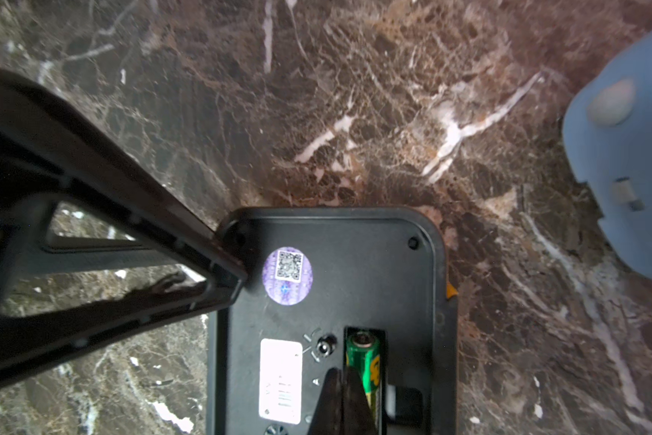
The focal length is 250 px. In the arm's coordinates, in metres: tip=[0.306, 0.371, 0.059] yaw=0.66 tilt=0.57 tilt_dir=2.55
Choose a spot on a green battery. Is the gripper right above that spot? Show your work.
Green battery: pixel (367, 353)
Going straight down, the gripper lands at: (345, 368)
Offset right in the image: about 0.009 m
Offset up in the image: about 0.007 m
Image right, in the arm's axes = (cos(yaw), sin(yaw)) = (cos(0.66), sin(0.66)) = (0.790, 0.613)
Image up, in the arm's axes = (-sin(yaw), cos(yaw)) = (-0.613, 0.790)
Move = offset right * image right + offset up * image up = 0.009 * (0.790, 0.613) + 0.007 * (-0.613, 0.790) = (0.003, 0.011) m
Goal = tip + move = (0.306, 0.371) + (0.003, 0.011) = (0.309, 0.382) m
Distance to move = sqrt(0.003^2 + 0.011^2) = 0.011 m
Lined up (within 0.02 m)? 0.011 < 0.02, so yes
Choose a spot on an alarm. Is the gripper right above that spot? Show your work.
Alarm: pixel (353, 268)
Going straight down, the gripper lands at: (345, 368)
Offset right in the image: about 0.004 m
Offset up in the image: about 0.038 m
Image right, in the arm's axes = (cos(yaw), sin(yaw)) = (cos(0.66), sin(0.66)) = (0.790, 0.613)
Image up, in the arm's axes = (-sin(yaw), cos(yaw)) = (-0.613, 0.790)
Move = offset right * image right + offset up * image up = 0.004 * (0.790, 0.613) + 0.038 * (-0.613, 0.790) = (-0.020, 0.032) m
Goal = tip + move = (0.306, 0.371) + (-0.020, 0.032) = (0.286, 0.403) m
Distance to move = sqrt((-0.020)^2 + 0.032^2) = 0.038 m
Lined up (within 0.02 m)? 0.038 >= 0.02, so no
